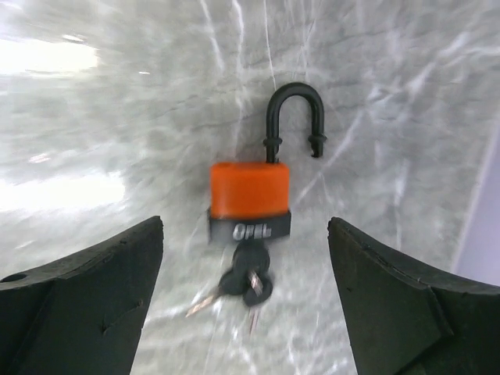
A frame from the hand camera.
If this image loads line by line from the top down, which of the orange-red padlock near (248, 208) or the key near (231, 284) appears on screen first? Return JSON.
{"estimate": "the orange-red padlock"}
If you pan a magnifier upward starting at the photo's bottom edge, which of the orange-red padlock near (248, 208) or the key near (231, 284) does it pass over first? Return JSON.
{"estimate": "the key"}
